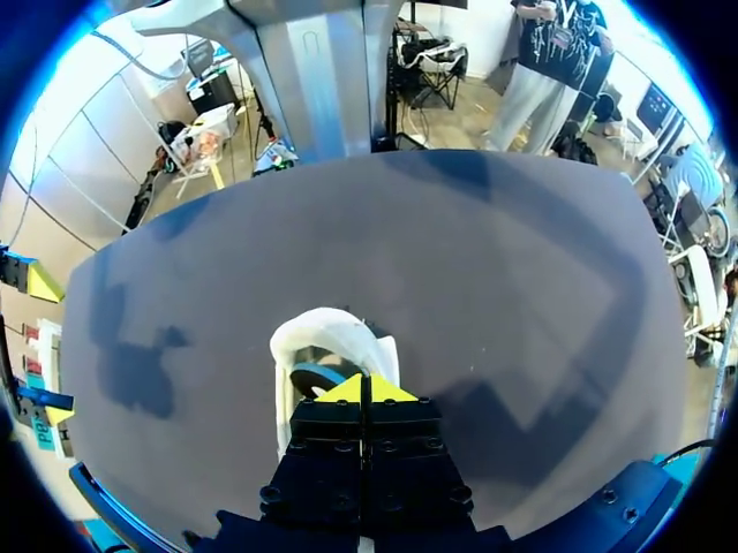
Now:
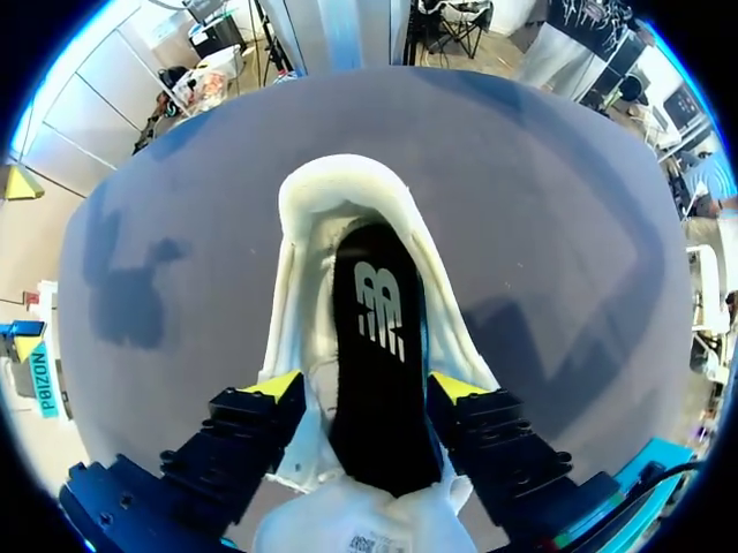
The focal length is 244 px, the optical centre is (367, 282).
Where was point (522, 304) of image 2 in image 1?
[493, 381]
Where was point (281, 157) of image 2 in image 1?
[272, 256]
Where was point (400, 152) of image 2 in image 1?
[377, 251]
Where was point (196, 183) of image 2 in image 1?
[196, 273]
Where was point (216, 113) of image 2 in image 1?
[210, 199]
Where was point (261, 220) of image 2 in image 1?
[257, 317]
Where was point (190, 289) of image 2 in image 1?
[197, 372]
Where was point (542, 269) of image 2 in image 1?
[511, 343]
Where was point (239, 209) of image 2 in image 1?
[237, 304]
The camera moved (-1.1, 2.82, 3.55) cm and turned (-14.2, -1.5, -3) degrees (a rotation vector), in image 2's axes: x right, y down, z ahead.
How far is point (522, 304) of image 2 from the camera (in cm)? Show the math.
Same point in image 1: (493, 381)
Lens distortion: too large to triangulate
Depth ≈ 17.8 cm
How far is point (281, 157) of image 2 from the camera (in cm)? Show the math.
Same point in image 1: (272, 256)
Lens distortion: too large to triangulate
Depth ≈ 20.9 cm
